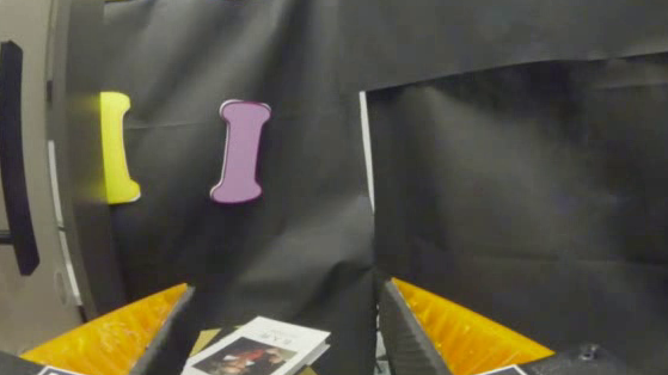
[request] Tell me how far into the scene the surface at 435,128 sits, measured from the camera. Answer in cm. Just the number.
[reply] 81.5
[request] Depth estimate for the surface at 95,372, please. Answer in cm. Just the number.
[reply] 7.9
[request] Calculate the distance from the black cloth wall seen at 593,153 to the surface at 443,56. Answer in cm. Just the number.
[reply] 37.5
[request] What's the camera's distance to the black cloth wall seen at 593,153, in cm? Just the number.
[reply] 56.8
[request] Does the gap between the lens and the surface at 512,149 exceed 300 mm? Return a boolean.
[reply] true
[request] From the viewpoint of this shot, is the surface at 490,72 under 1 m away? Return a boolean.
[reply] true
